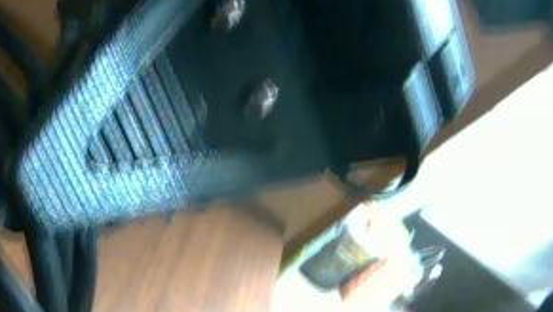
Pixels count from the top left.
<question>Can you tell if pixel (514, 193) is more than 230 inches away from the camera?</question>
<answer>No</answer>
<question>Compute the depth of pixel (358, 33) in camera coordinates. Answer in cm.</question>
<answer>Approx. 15 centimetres</answer>
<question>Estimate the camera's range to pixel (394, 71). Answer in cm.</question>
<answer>Approx. 15 centimetres</answer>
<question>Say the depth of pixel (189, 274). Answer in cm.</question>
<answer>Approx. 70 centimetres</answer>
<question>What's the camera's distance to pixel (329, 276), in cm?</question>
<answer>Approx. 249 centimetres</answer>
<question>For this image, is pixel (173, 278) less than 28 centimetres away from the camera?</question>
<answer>No</answer>
